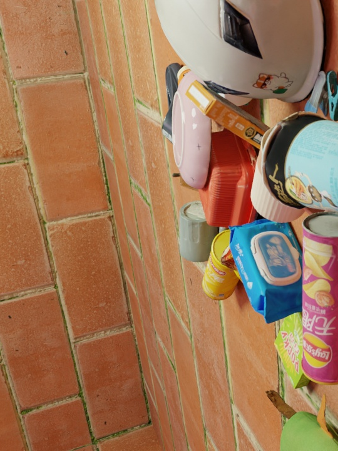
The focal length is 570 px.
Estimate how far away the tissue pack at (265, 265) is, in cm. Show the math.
Opposite edges: (256, 220), (288, 315)
Actual span ≈ 14.5 cm
Span in pixels = √((288 − 256)² + (315 − 220)²) = 100 px
Distance = focal length × actual span ÷ span in pixels = 570 × 14.5 ÷ 100 = 82.7 cm
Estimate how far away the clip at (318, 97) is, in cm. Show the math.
Opposite edges: (322, 70), (326, 117)
Actual span ≈ 5.5 cm
Span in pixels = √((326 − 322)² + (117 − 70)²) = 47 px
Distance = focal length × actual span ÷ span in pixels = 570 × 5.5 ÷ 47 = 66.7 cm
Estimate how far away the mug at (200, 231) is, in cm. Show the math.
Opposite edges: (198, 200), (197, 262)
Actual span ≈ 12.8 cm
Span in pixels = √((198 − 197)² + (262 − 200)²) = 62 px
Distance = focal length × actual span ÷ span in pixels = 570 × 12.8 ÷ 62 = 117.7 cm
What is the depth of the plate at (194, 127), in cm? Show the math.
Opposite edges: (192, 72), (189, 186)
Actual span ≈ 18.3 cm
Span in pixels = √((192 − 189)² + (186 − 72)²) = 114 px
Distance = focal length × actual span ÷ span in pixels = 570 × 18.3 ÷ 114 = 91.5 cm
